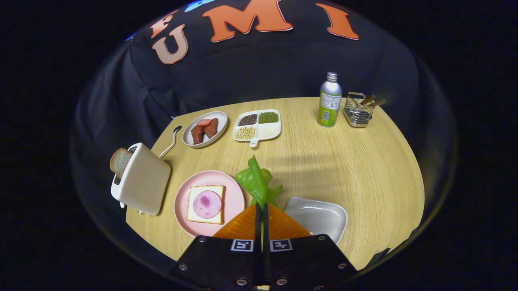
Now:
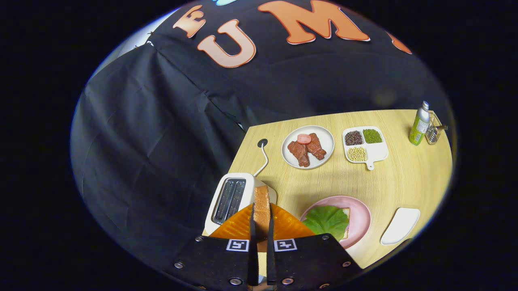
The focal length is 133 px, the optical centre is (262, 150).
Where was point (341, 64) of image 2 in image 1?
[255, 55]
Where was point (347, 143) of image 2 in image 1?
[240, 124]
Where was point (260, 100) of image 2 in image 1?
[187, 92]
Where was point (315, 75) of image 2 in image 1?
[230, 67]
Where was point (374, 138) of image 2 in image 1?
[270, 119]
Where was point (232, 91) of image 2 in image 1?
[168, 85]
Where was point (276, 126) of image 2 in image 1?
[193, 115]
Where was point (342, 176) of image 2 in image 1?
[226, 154]
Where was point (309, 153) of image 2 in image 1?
[205, 134]
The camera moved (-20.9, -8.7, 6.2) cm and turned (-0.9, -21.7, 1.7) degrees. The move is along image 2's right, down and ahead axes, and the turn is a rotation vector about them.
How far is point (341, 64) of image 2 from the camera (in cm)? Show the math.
In image 1: (255, 55)
Lens distortion: too large to triangulate
Depth ≈ 35.3 cm
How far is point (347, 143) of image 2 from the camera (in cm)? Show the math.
In image 1: (240, 124)
Lens distortion: too large to triangulate
Depth ≈ 40.5 cm
